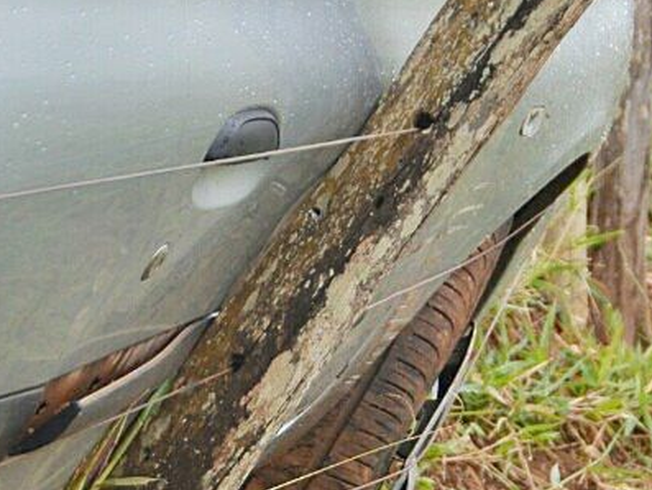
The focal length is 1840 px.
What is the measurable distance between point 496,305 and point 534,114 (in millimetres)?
692

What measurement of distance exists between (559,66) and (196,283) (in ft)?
2.69

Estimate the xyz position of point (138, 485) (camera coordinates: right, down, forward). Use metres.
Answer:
(-0.25, 0.32, 2.48)

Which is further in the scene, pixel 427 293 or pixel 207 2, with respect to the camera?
pixel 427 293

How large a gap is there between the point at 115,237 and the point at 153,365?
36 cm

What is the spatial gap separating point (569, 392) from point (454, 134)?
2246mm

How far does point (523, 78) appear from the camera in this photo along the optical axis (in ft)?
7.99

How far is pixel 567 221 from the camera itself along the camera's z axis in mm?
4809

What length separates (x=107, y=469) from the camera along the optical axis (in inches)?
97.2

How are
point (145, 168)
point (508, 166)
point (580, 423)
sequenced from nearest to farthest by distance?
point (145, 168)
point (508, 166)
point (580, 423)

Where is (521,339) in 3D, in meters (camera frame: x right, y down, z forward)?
(0.50, 0.24, 4.68)

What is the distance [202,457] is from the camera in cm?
244

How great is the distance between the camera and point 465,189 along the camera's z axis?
279 cm

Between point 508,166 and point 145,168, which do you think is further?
point 508,166

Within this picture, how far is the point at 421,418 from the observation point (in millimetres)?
3394

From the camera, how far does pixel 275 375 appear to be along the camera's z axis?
2419 millimetres

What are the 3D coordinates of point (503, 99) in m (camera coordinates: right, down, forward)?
(0.24, -0.19, 2.44)

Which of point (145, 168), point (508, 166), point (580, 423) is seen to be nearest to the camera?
point (145, 168)

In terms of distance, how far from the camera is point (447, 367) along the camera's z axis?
11.2ft

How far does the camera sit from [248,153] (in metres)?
2.26

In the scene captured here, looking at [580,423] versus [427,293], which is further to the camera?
[580,423]

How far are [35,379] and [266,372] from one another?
390mm

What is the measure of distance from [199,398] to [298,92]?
44cm
